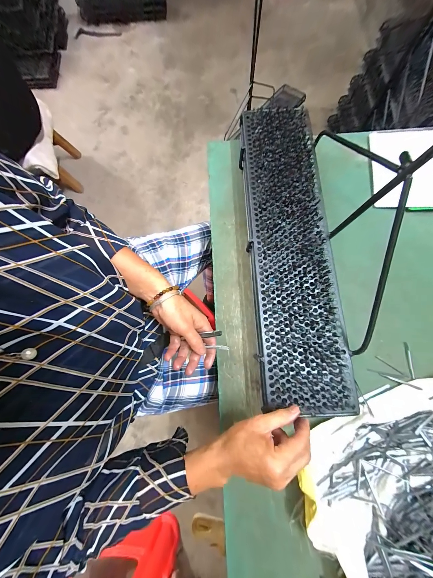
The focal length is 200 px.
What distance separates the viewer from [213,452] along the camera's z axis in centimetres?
26.3

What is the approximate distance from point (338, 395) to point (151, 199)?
1.340 meters

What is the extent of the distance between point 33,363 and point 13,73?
1538 millimetres

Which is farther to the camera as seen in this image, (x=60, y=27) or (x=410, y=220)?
(x=60, y=27)

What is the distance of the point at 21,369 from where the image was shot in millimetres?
173

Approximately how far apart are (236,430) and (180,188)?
1.281 meters

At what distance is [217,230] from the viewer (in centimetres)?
45.9

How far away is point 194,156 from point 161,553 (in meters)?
1.921

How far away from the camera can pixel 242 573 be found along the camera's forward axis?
0.330 metres

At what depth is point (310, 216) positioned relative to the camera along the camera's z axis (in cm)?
38.0

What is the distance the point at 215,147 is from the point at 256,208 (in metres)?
0.242

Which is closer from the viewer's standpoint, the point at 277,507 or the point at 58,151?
the point at 277,507

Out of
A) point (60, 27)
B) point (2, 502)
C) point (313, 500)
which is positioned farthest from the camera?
point (60, 27)

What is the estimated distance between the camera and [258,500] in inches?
13.70

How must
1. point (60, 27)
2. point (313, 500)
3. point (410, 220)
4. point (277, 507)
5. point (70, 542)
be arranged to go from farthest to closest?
point (60, 27)
point (410, 220)
point (277, 507)
point (313, 500)
point (70, 542)

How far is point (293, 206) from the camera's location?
0.383 metres

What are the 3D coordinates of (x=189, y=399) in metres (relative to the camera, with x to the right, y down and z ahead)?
(-0.059, 0.241, 0.440)

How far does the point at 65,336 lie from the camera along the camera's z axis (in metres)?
0.206

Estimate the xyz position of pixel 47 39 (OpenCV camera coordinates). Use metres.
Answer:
(-1.290, -1.897, 1.539)

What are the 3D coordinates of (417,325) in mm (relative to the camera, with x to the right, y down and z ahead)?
(397, 71, 399)

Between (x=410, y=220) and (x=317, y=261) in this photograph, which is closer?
(x=317, y=261)

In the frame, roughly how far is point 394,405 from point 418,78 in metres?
1.141

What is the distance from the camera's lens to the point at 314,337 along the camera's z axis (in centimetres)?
33.7
